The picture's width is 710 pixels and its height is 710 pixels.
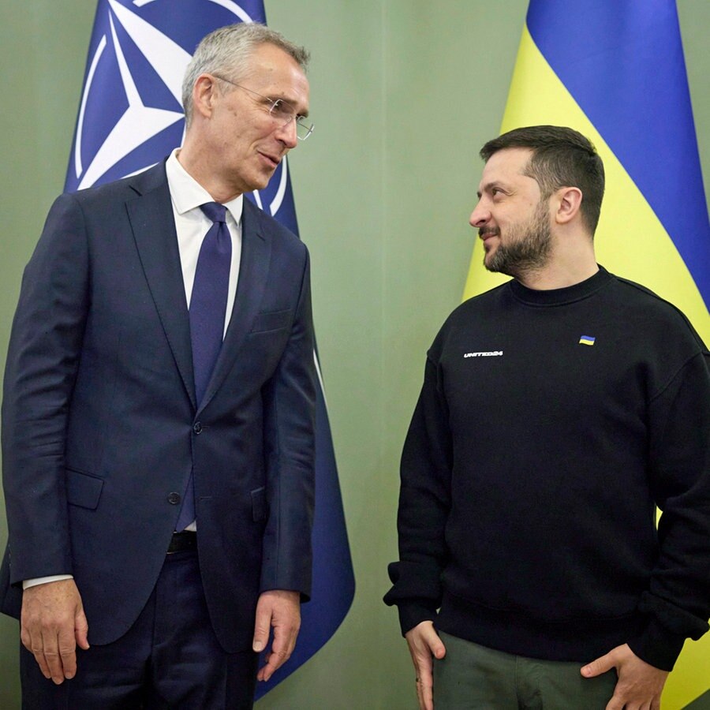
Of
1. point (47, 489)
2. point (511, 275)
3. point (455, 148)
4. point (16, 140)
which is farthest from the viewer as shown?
point (455, 148)

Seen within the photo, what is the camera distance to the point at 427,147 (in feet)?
9.21

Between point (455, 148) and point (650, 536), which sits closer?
point (650, 536)

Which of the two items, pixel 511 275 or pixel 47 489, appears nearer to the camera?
pixel 47 489

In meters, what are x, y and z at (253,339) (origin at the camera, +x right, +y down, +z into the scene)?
(-0.18, -0.03, 1.57)

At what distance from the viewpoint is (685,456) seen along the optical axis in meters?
1.51

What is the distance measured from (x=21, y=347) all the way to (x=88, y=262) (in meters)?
0.18

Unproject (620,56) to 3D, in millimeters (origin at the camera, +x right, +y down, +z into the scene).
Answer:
(639, -718, 2102)

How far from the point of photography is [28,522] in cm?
138

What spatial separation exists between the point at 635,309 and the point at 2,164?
166 centimetres

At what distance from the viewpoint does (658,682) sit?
1.51 m

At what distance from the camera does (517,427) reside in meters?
1.59

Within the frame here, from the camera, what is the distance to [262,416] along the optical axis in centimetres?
165

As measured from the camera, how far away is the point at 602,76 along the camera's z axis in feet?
6.95

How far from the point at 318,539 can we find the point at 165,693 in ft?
2.80

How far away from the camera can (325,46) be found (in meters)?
2.74

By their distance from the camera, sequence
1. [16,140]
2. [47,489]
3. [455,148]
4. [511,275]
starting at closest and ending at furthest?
[47,489] → [511,275] → [16,140] → [455,148]

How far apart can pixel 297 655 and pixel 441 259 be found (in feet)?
4.17

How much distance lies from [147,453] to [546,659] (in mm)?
780

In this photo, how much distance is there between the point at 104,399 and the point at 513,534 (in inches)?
29.6

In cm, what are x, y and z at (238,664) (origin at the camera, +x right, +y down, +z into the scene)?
(-21, 55, 156)

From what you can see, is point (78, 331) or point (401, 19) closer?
point (78, 331)

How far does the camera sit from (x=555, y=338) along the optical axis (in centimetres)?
161
